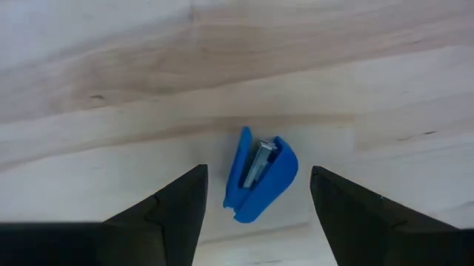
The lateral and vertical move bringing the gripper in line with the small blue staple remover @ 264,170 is 1 mm to the right and 4 mm up.
